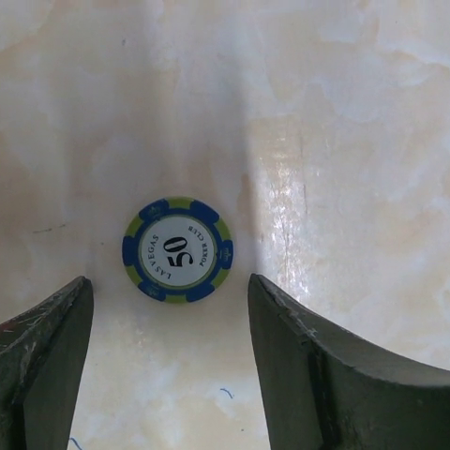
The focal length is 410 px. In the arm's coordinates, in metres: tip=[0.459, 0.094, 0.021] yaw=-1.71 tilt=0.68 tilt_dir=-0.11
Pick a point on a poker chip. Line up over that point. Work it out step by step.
Poker chip: pixel (177, 249)
Spot straight below the gripper: (170, 281)
Error right in the picture: about 0.002 m
Error up in the picture: about 0.011 m
Picture right, in the arm's axes = (cos(yaw), sin(yaw)) = (cos(-1.71), sin(-1.71)) = (-0.139, -0.990)
Picture up, in the arm's axes = (-sin(yaw), cos(yaw)) = (0.990, -0.139)
Move = error right * picture right + error up * picture up = 0.002 * (-0.139, -0.990) + 0.011 * (0.990, -0.139) = (0.011, -0.004) m
Goal = tip + move = (0.459, 0.094) + (0.011, -0.004) = (0.470, 0.090) m
Distance to move = sqrt(0.011^2 + (-0.004)^2) = 0.012 m
Lined up before moving (within 0.02 m)? 0.012 < 0.02, so yes
